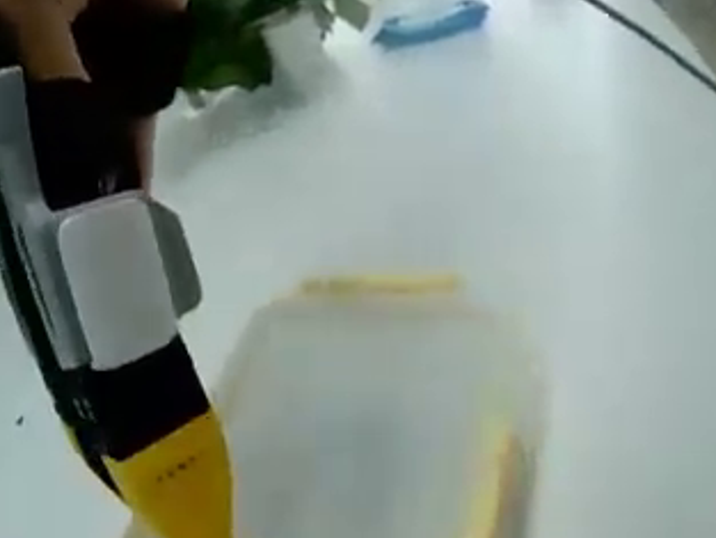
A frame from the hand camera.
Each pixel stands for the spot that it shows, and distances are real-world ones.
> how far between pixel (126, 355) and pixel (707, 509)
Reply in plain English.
The 3D distance between pixel (126, 355) and pixel (707, 509) comes to 0.194 metres.
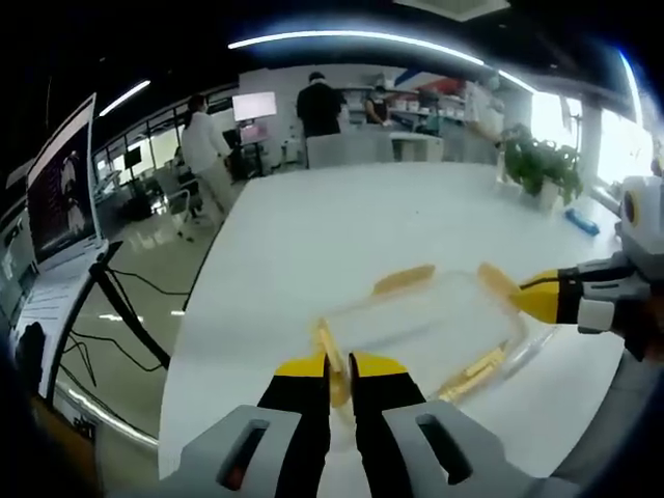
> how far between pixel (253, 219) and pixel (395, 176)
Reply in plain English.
The 3D distance between pixel (253, 219) and pixel (395, 176) comes to 0.563 metres.
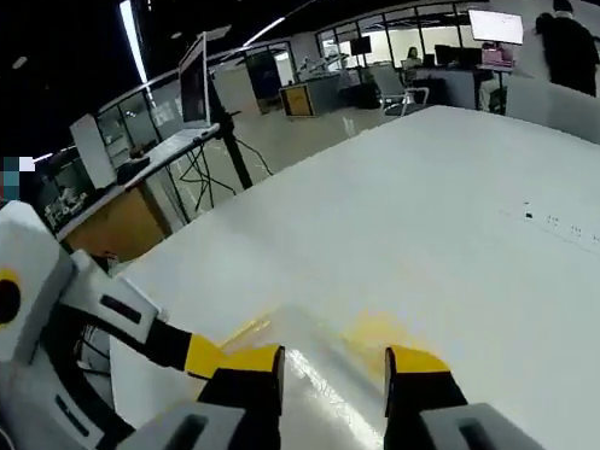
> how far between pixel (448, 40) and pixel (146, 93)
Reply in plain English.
The 3D distance between pixel (448, 40) and pixel (146, 93) comes to 6.017 metres.
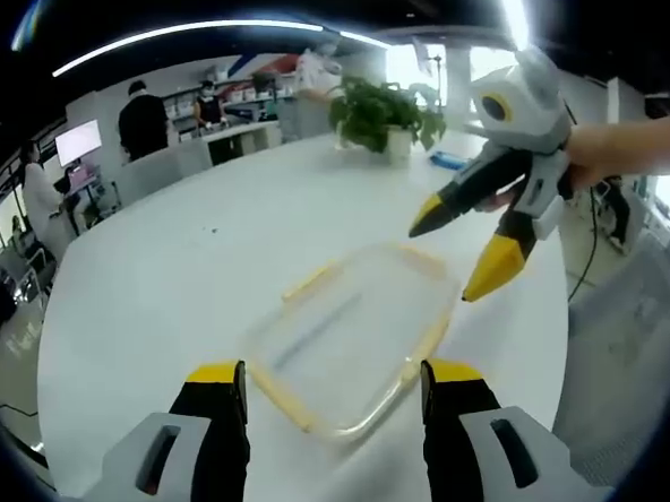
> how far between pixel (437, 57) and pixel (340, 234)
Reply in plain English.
The 3D distance between pixel (437, 57) and pixel (340, 234) comes to 2.269 metres.
